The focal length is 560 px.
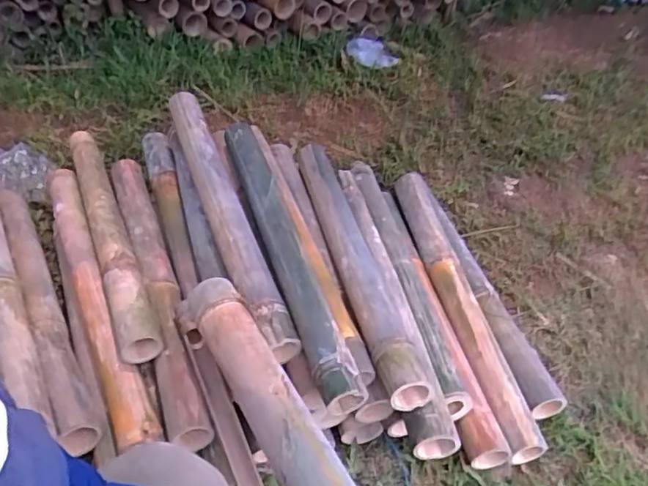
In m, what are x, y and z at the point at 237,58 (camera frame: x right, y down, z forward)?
(-0.272, -0.583, 1.773)

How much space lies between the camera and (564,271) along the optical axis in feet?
3.779

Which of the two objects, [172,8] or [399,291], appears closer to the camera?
[399,291]

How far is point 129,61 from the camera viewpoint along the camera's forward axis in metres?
1.607

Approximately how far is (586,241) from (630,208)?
23.2cm

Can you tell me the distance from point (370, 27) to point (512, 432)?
1.522 metres

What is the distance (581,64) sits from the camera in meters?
2.026

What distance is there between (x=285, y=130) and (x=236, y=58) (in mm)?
447

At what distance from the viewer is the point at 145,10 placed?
175.2 centimetres

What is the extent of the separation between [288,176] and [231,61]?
814 mm

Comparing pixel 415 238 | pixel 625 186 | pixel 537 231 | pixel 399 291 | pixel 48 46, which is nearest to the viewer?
pixel 399 291

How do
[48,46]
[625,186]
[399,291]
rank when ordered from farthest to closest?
[48,46], [625,186], [399,291]

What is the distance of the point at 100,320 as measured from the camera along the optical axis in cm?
83.1

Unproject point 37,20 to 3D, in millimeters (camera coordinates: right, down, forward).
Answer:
(-845, -659, 1654)

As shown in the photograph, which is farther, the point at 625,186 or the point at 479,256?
the point at 625,186

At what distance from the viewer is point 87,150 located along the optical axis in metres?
1.136

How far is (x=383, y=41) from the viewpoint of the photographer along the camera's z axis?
6.113 feet

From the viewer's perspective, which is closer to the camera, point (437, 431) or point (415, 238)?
point (437, 431)

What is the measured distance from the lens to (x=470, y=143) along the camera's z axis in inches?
59.36

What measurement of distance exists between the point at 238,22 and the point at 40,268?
1.135 meters

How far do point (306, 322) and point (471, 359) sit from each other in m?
0.317

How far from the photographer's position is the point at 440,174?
137.8cm

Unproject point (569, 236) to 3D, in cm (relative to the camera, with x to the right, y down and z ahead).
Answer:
(54.2, -1.4, 123.9)
